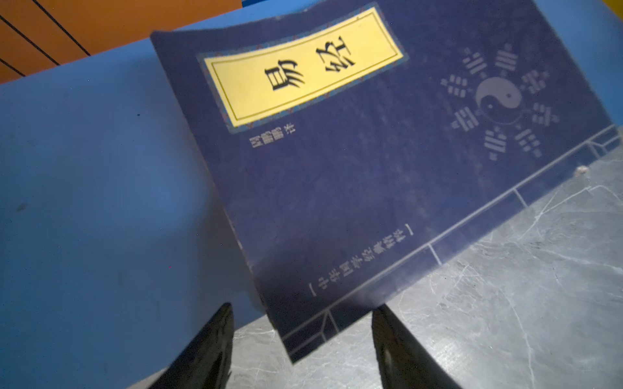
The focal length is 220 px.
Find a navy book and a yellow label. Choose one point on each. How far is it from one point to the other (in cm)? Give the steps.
Navy book: at (386, 123), depth ≈ 10.4 cm
Yellow label: at (267, 80), depth ≈ 10.4 cm
Offset across the image ≈ 6.0 cm
Depth offset = 10.4 - 10.4 = 0.0 cm
Straight-line distance = √(offset across the image² + depth offset²) = √(6.0² + 0.0²) = 6.0 cm
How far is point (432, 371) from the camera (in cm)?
6.1
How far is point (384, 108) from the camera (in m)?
0.106
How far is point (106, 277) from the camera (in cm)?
12.0
